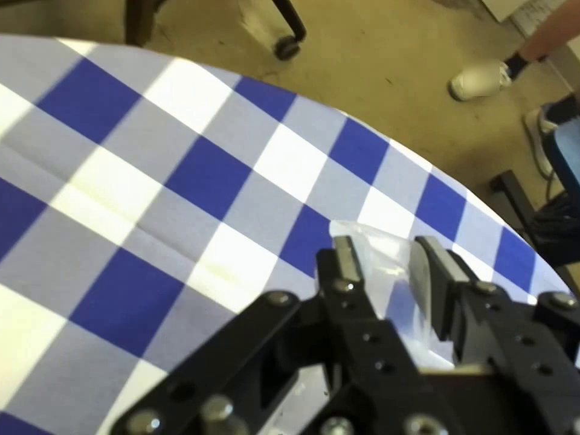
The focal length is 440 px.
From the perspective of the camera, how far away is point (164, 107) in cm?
28.8

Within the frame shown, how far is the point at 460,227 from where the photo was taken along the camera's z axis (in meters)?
0.352

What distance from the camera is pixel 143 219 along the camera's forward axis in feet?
0.845

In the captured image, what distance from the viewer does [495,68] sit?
1616mm

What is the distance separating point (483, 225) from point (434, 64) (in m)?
1.448

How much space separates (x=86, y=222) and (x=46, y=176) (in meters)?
0.033

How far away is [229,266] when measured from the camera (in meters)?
0.267

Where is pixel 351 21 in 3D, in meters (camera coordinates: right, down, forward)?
(0.212, -0.677, 1.525)

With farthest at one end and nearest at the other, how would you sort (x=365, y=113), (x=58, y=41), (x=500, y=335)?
(x=365, y=113) → (x=58, y=41) → (x=500, y=335)

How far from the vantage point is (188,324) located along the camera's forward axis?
0.810ft

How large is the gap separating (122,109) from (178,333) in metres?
0.141

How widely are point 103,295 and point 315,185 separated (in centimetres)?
15.3

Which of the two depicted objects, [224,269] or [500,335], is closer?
[500,335]

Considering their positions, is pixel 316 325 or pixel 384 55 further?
pixel 384 55

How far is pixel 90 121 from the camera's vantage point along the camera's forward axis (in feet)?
0.873

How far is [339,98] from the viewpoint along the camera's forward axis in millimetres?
1386

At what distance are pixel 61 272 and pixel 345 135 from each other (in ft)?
0.698

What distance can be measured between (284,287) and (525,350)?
0.191 m

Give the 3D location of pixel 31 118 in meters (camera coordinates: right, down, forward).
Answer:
(-0.145, -0.056, 0.254)

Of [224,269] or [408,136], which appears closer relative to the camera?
[224,269]

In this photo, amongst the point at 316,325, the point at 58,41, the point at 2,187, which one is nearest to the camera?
the point at 316,325

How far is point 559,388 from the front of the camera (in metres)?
0.081

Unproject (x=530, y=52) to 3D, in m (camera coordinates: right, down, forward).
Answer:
(0.872, -0.598, 1.588)
